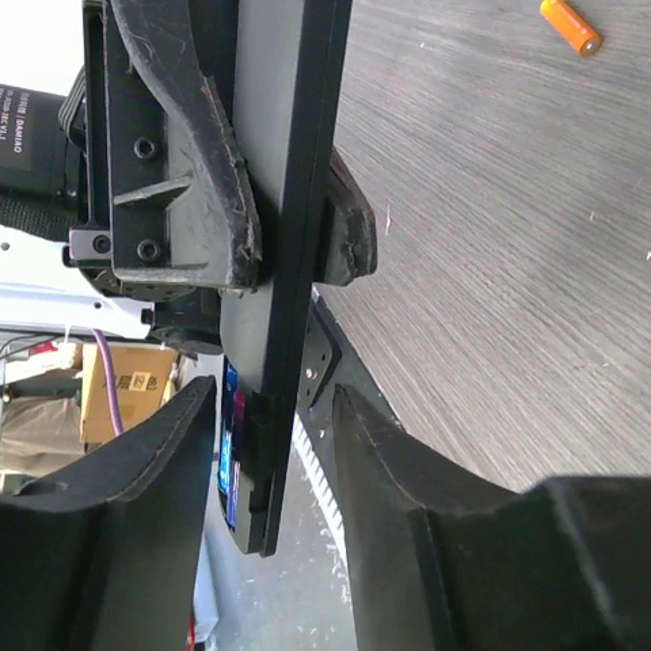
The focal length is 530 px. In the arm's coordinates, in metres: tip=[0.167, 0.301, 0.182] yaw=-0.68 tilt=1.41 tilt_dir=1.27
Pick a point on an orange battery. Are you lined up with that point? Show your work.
Orange battery: at (568, 23)
Going straight down, the gripper lands at: (648, 418)
Offset right in the image ≈ 0.008 m, ignoring height (the point only appears left of the landing spot because of the viewpoint)
Offset up in the image ≈ 0.187 m
Image right, in the arm's axes = (cos(yaw), sin(yaw)) = (cos(-0.68), sin(-0.68)) = (0.778, -0.629)
Image up, in the arm's axes = (-sin(yaw), cos(yaw)) = (0.629, 0.778)
Move = offset right × image right + offset up × image up = 0.008 × (0.778, -0.629) + 0.187 × (0.629, 0.778) = (0.124, 0.140) m
Goal = tip + move = (0.167, 0.301) + (0.124, 0.140) = (0.291, 0.441) m
Length of the move = √(0.124² + 0.140²) = 0.187 m
Lined up (within 0.02 m)? 0.187 ≥ 0.02, so no
